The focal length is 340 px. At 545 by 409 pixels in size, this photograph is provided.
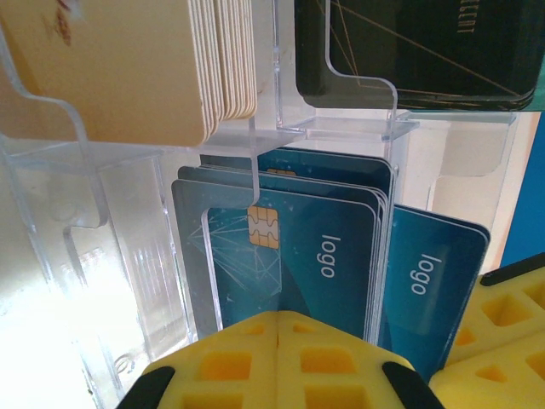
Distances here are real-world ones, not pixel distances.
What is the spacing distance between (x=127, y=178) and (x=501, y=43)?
0.345 ft

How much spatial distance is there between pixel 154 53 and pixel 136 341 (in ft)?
0.349

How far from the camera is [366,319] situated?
0.084 m

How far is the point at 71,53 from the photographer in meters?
0.060

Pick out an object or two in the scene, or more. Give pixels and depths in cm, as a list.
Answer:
- credit cards [289, 256]: 8.4 cm

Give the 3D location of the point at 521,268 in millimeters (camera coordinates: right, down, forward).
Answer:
(81, 21, 107)

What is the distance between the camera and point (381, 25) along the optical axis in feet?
0.260

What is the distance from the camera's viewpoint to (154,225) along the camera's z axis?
119mm

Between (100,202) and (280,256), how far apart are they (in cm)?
5.8

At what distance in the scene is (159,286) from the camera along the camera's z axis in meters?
0.126

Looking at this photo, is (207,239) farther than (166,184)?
No

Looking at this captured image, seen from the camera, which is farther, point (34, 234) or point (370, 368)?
point (34, 234)

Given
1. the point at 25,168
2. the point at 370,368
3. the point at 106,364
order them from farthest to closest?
the point at 106,364, the point at 25,168, the point at 370,368

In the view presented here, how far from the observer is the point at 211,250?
0.094m

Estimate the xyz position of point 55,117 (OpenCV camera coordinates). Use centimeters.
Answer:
(-4.3, -1.7, 6.6)

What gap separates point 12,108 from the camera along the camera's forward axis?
0.070 meters

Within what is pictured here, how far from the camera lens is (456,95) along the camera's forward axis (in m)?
0.079

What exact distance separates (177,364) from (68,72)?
5.9cm
